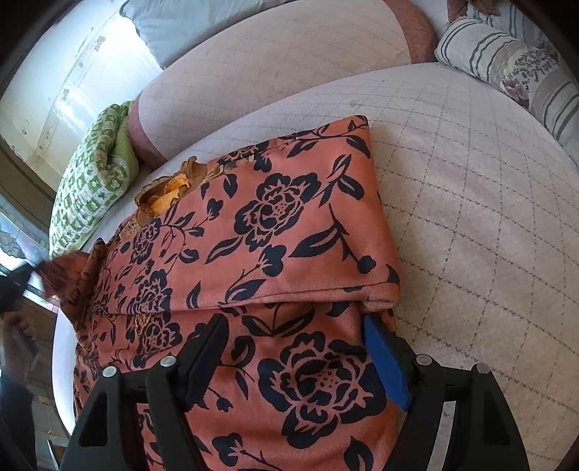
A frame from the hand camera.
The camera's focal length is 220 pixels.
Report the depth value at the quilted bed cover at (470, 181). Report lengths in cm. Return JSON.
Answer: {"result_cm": 10.1}
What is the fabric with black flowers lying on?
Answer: The pale quilted cover
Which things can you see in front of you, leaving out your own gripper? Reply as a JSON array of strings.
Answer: ["reddish fabric with black flowers", "pale quilted cover", "green patterned pillow", "pale pink-edged cushion", "light blue-grey pillow", "striped floral pillow", "person's hand"]
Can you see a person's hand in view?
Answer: Yes, a hand is visible at the left edge.
